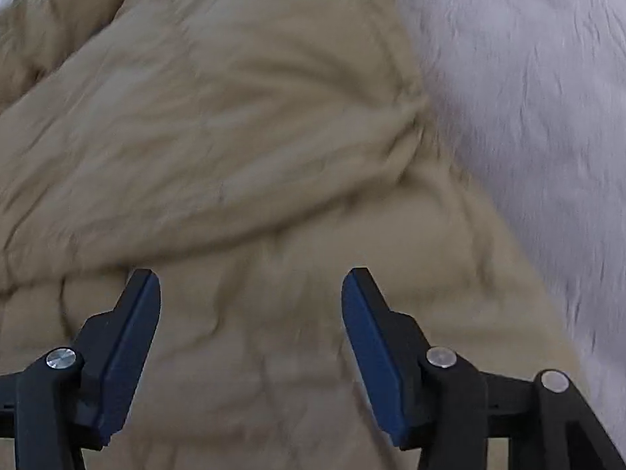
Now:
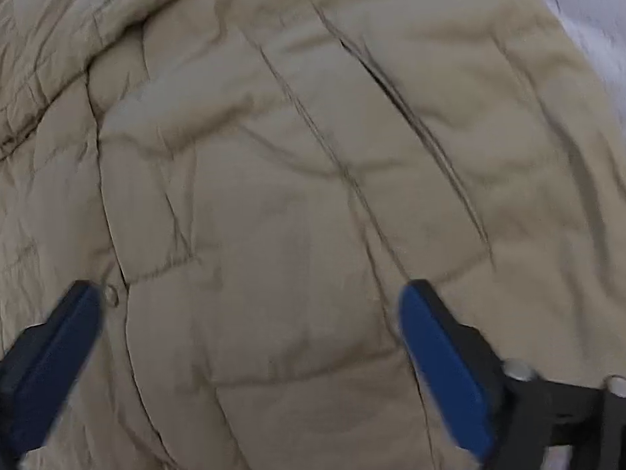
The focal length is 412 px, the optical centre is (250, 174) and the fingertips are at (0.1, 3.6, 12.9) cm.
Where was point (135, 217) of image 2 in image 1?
[108, 469]
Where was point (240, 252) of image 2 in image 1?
out of view
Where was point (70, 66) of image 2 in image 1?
[43, 270]
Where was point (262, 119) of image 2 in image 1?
[251, 454]
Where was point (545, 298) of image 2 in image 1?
out of view
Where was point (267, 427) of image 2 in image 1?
out of view
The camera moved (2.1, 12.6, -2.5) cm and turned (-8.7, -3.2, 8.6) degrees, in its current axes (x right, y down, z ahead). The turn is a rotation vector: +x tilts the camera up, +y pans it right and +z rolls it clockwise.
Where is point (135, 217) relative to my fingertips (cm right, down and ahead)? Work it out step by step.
Match in image 1: (108, 469)
Lens distortion: too large to triangulate
Estimated depth ≈ 23.4 cm
Right of the camera ≈ -6.7 cm
Down from the camera ≈ 2.5 cm
Offset = (right, down, depth) − fingertips = (-6.7, 2.5, 23.4) − (0.1, 3.6, 12.9) = (-6.8, -1.1, 10.5) cm
Would the fingertips close on that exact spot? no
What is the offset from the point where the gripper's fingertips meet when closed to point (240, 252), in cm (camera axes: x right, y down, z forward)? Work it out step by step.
Match in image 1: out of view, so can't triangulate
Estimated depth ≈ 19.2 cm
Right of the camera = (x − centre x) × depth / focal length = (240 − 250) × 19.2 / 412 = -0.5 cm
Down from the camera = (y − centre y) × depth / focal length = (252 − 174) × 19.2 / 412 = 3.6 cm
Offset = (right, down, depth) − fingertips = (-0.5, 3.6, 19.2) − (0.1, 3.6, 12.9) = (-0.6, 0.0, 6.3) cm
Would the fingertips close on that exact spot? no
